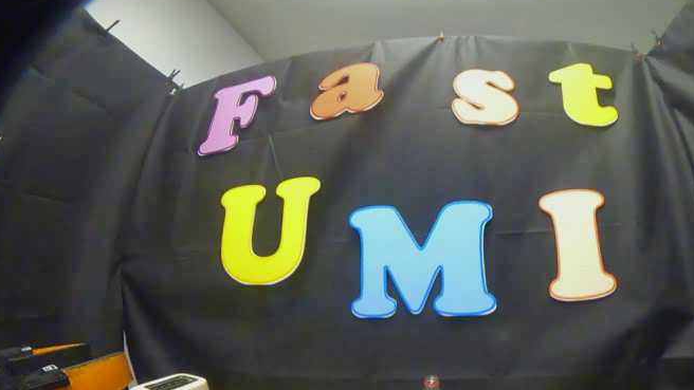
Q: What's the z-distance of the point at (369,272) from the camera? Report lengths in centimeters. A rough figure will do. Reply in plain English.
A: From where the picture was taken, the point at (369,272) is about 80 centimeters away.
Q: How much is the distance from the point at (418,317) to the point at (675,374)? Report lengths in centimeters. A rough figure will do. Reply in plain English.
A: From the point at (418,317) to the point at (675,374) it is 66 centimeters.
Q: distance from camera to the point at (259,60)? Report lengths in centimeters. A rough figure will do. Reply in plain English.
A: From the viewpoint of this photo, the point at (259,60) is 315 centimeters away.
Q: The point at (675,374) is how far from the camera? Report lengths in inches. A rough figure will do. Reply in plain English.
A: Looking through the camera, the point at (675,374) is about 15 inches away.
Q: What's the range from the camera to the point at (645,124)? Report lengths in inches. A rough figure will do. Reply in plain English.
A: In camera coordinates, the point at (645,124) has a depth of 27 inches.
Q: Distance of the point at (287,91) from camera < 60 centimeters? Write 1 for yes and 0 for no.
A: 0
